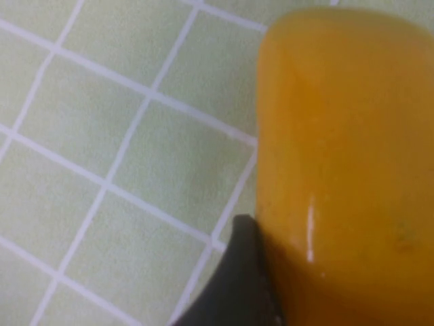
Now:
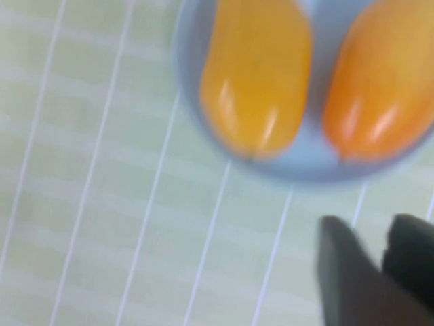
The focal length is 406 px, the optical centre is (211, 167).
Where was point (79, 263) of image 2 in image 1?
out of view
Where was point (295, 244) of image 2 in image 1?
out of view
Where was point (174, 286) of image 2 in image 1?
out of view
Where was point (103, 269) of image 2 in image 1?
out of view
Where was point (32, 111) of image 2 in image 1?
out of view
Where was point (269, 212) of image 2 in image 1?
out of view
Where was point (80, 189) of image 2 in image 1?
out of view
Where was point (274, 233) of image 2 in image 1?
out of view
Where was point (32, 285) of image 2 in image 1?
out of view
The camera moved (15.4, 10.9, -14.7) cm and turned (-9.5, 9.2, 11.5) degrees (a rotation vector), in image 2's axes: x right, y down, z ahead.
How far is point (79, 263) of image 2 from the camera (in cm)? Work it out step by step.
Same point in image 1: out of view, so can't triangulate
Depth by eye: about 30.4 cm
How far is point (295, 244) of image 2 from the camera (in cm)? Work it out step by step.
Same point in image 1: out of view, so can't triangulate
Depth by eye: about 30.1 cm
